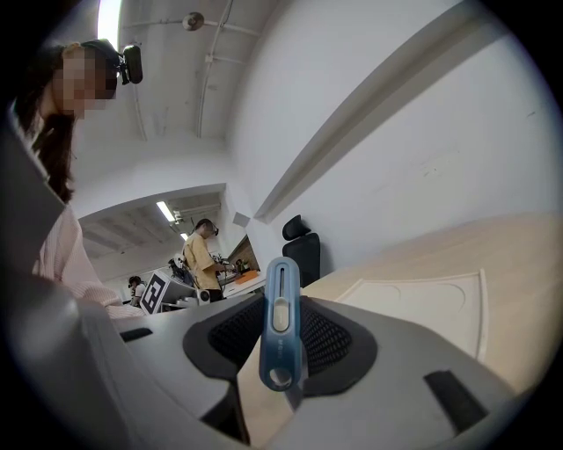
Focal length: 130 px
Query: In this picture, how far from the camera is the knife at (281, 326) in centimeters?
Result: Approx. 9.1 cm.
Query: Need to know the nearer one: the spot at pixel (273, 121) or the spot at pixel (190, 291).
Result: The spot at pixel (190, 291).
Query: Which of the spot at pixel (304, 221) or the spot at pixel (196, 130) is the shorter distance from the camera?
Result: The spot at pixel (304, 221).
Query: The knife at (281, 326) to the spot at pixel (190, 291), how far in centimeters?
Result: Approx. 17.3 cm.
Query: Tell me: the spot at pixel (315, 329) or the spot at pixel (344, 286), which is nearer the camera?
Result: The spot at pixel (315, 329).
